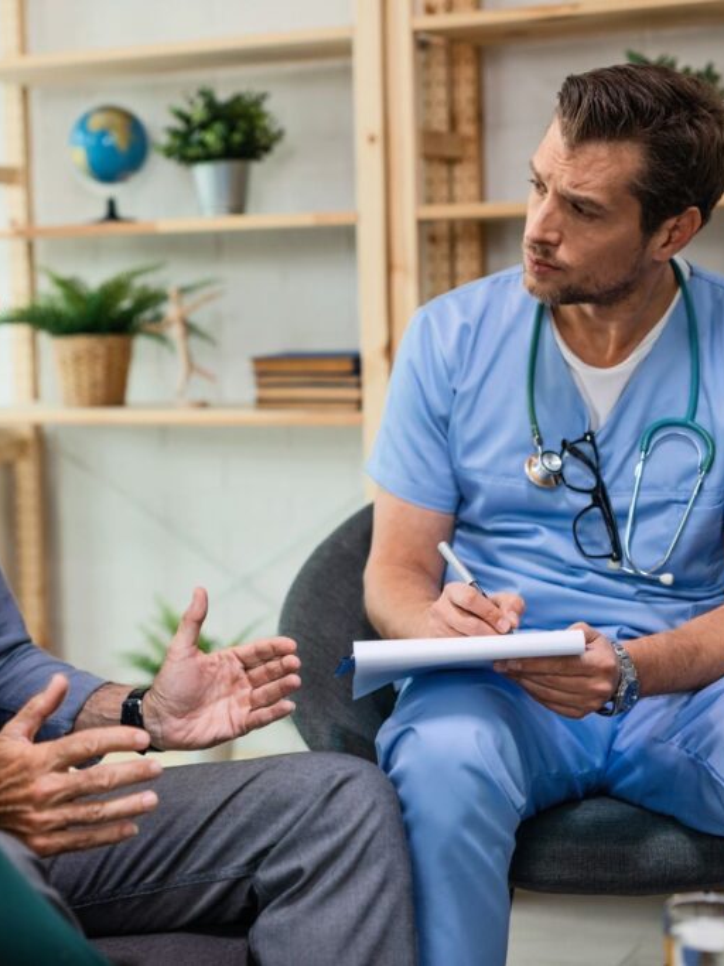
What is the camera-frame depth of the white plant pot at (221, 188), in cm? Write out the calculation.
Edge pixels: (189, 171), (251, 171)
Actual size across the view ~ 12.5 cm
Size in the image = 251 - 189 = 62 px
Focal length ~ 1680 px
Distance from the camera = focal length * actual size / size in the image = 1680 * 12.5 / 62 = 338.7 cm
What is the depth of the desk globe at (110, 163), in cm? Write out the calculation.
Edge pixels: (109, 104), (109, 221)
Actual size across the view ~ 24.5 cm
Size in the image = 221 - 104 = 117 px
Distance from the camera = focal length * actual size / size in the image = 1680 * 24.5 / 117 = 351.8 cm
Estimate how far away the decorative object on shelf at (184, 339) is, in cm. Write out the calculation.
Edge pixels: (189, 282), (181, 400)
Actual size across the view ~ 24.7 cm
Size in the image = sqrt((189 - 181)**2 + (400 - 282)**2) = 118 px
Distance from the camera = focal length * actual size / size in the image = 1680 * 24.7 / 118 = 351.7 cm
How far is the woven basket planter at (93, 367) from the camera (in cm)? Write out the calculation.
Edge pixels: (53, 350), (133, 350)
Actual size across the view ~ 16.5 cm
Size in the image = 133 - 53 = 80 px
Distance from the camera = focal length * actual size / size in the image = 1680 * 16.5 / 80 = 346.5 cm
